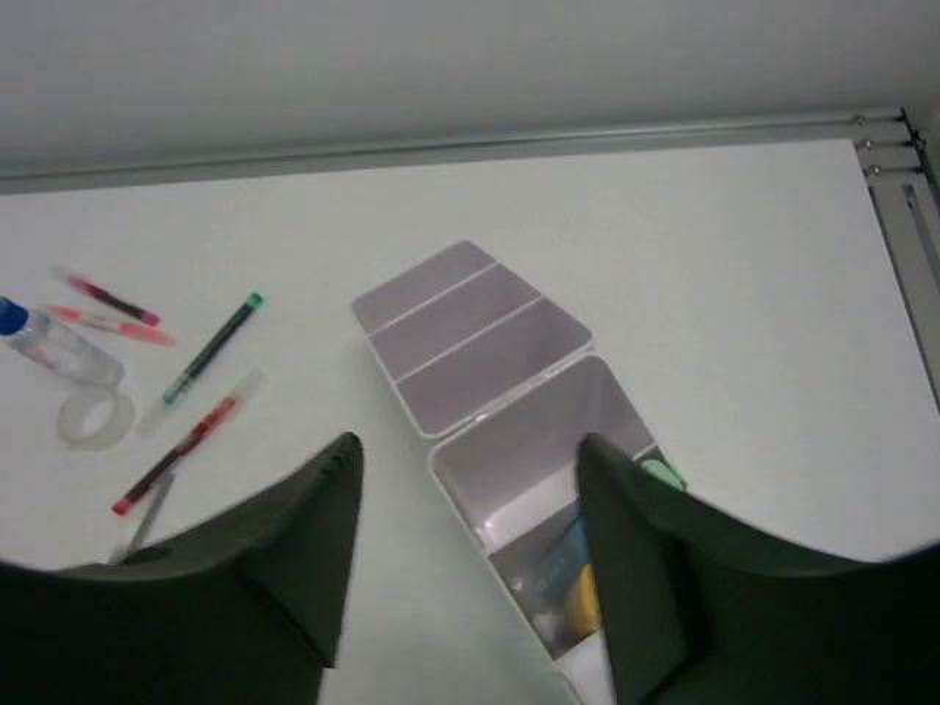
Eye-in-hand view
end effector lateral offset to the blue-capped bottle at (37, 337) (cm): 30 left
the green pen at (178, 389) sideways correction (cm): 23 left
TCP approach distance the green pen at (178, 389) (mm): 201
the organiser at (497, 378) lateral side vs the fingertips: right
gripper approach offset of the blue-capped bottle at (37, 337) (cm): 20
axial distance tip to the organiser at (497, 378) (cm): 13
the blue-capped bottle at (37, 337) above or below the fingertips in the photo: above
